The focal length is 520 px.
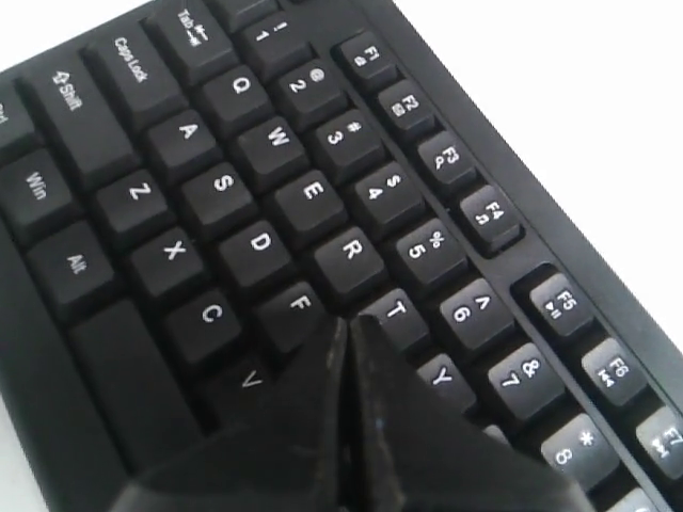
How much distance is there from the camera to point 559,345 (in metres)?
0.127

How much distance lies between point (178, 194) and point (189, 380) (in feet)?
0.154

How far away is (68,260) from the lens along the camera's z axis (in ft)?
0.427

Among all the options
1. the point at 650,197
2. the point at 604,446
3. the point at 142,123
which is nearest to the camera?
the point at 604,446

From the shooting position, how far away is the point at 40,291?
0.131 m

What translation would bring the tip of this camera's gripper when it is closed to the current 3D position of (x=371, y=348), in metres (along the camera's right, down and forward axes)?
(0.004, -0.013, -0.023)

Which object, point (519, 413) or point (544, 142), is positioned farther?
point (544, 142)

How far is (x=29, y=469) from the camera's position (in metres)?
0.132

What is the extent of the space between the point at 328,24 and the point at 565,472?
13.2cm

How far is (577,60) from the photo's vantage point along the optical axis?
180 millimetres

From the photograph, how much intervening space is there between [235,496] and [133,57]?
13.1 cm

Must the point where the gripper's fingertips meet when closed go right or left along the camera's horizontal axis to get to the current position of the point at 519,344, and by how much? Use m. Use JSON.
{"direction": "right", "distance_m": 0.041}

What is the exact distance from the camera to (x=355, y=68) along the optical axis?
149mm

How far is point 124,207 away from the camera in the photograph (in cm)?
13.4

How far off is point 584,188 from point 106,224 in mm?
140

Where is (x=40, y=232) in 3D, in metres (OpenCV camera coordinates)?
(-0.075, -0.001, 0.133)

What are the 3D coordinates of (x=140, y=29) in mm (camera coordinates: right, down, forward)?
(-57, -59, 151)

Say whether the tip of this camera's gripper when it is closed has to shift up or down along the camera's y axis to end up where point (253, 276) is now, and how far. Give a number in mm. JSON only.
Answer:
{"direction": "up", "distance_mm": 23}

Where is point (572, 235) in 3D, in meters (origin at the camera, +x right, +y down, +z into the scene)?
(0.060, 0.000, 0.138)

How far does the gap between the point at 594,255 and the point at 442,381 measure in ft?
0.171

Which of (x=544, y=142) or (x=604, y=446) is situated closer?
(x=604, y=446)

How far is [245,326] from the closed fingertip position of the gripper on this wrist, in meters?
0.028

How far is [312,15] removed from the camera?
156mm

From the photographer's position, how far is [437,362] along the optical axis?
124 mm

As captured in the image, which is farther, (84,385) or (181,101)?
(181,101)

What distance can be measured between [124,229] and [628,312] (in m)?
0.127

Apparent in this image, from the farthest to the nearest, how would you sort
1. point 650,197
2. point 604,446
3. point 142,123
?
point 650,197, point 142,123, point 604,446
